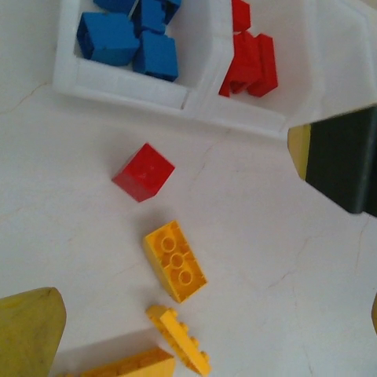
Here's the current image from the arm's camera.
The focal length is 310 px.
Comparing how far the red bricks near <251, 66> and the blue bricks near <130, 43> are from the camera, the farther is the red bricks.
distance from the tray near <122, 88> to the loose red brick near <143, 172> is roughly 0.070 m
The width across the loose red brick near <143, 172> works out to 0.032 m.
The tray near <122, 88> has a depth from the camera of 0.246 m.
